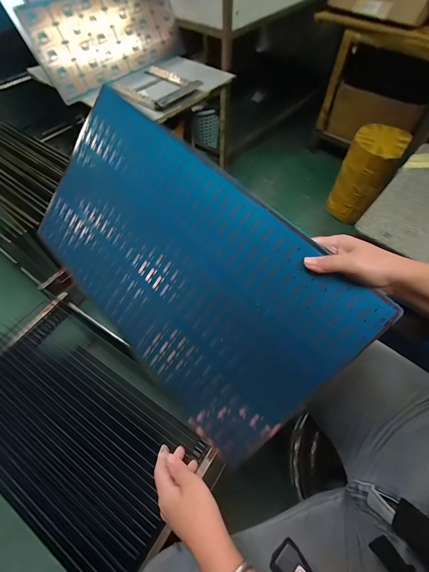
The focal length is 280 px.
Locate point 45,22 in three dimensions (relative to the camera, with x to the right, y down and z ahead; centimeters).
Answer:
(-47.0, -73.1, 77.1)

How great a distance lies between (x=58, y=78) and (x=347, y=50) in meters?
1.085

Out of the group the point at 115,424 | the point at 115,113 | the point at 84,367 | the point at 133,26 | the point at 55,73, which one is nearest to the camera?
the point at 115,113

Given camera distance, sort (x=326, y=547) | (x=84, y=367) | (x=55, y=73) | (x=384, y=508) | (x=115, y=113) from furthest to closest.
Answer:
(x=55, y=73), (x=84, y=367), (x=115, y=113), (x=326, y=547), (x=384, y=508)

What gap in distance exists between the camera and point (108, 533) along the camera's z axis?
1.566 ft

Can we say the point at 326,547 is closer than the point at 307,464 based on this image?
Yes

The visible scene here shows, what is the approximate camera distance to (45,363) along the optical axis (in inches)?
24.90

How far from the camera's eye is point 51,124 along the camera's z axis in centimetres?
146.6

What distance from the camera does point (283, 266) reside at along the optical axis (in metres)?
0.361

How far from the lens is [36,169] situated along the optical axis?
0.887 m

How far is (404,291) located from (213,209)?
26.3 centimetres

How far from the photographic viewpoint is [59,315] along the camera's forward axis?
0.685m

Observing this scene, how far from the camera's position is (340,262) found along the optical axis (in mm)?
323

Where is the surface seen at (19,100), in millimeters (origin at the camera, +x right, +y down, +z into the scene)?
(-960, -914, 1369)

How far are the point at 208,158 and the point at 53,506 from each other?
128.4 centimetres

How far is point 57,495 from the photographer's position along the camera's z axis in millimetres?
506

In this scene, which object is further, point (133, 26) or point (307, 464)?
point (133, 26)

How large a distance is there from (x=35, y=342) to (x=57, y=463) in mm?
268

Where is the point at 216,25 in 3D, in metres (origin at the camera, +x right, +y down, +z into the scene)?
(0.007, -0.856, 0.913)

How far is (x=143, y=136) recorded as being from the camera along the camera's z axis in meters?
0.451

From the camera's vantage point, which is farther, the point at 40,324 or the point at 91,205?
the point at 40,324

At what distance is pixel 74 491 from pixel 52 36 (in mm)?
1140

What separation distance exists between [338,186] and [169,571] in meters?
1.258
